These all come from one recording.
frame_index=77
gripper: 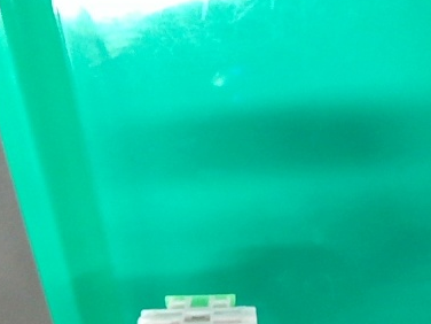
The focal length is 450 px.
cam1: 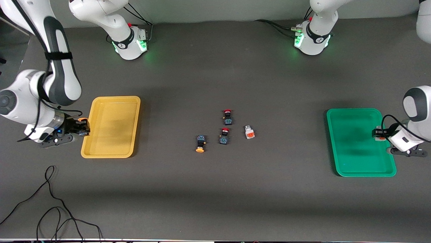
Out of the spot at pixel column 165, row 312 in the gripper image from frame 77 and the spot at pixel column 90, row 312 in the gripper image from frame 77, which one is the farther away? The spot at pixel column 90, row 312 in the gripper image from frame 77, I'd say.
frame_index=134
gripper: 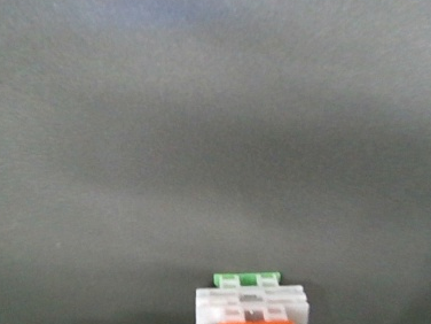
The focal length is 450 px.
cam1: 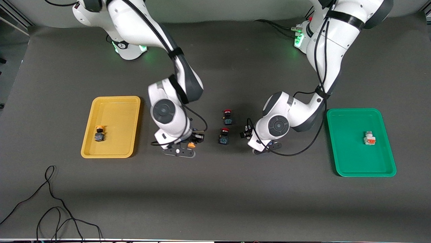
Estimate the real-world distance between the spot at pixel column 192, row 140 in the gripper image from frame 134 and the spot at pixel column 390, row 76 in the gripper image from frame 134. That's roughly 64 mm.
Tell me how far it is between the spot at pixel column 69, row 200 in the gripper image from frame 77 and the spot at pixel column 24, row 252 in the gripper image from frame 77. About 51 mm.
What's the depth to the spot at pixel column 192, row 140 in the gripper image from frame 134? 141 mm.
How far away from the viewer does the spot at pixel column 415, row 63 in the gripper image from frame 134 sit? Roughly 135 mm from the viewpoint.
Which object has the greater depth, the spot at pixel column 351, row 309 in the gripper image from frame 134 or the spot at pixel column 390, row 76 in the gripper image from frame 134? That would be the spot at pixel column 351, row 309 in the gripper image from frame 134.
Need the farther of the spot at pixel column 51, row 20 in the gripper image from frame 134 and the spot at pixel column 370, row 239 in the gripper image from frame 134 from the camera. The spot at pixel column 370, row 239 in the gripper image from frame 134 sits farther back.
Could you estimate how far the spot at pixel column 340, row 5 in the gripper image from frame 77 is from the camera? It's roughly 198 mm from the lens.
